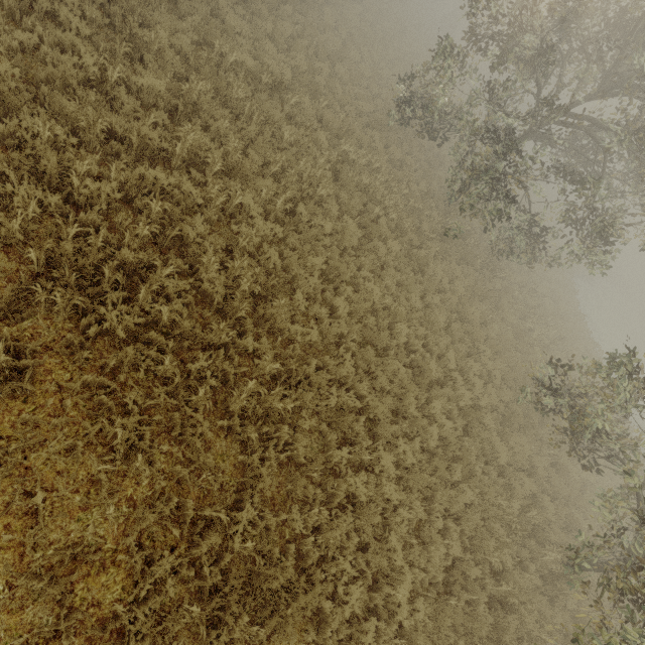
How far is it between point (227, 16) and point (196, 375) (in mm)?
11370

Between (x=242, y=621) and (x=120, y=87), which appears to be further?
(x=120, y=87)

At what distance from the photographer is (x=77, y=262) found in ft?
15.6

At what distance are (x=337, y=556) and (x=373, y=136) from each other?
1449 centimetres

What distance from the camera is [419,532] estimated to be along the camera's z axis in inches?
277

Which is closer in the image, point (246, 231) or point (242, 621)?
point (242, 621)

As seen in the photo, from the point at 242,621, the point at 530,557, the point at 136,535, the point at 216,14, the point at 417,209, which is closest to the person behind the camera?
the point at 136,535

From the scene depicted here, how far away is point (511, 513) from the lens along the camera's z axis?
8.38m

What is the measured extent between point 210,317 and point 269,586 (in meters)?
4.23

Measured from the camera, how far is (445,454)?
8289mm

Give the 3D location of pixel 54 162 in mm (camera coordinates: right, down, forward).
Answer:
(-3990, -2382, 4809)

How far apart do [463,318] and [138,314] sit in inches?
436

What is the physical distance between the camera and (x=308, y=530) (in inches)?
212

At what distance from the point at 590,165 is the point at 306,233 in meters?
13.2

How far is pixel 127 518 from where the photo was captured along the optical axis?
4.16 m

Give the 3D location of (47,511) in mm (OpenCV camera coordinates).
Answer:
(-3198, 2201, 3756)

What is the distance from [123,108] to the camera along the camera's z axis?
630 cm

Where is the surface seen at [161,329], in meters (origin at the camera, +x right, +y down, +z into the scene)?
(-2.69, 0.11, 5.40)

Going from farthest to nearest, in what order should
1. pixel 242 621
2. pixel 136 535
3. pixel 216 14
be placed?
pixel 216 14, pixel 242 621, pixel 136 535

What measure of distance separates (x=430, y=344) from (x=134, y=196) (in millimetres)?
8478

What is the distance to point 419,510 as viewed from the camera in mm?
6738

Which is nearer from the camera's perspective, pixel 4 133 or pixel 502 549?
pixel 4 133

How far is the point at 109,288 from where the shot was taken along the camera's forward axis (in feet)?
16.2
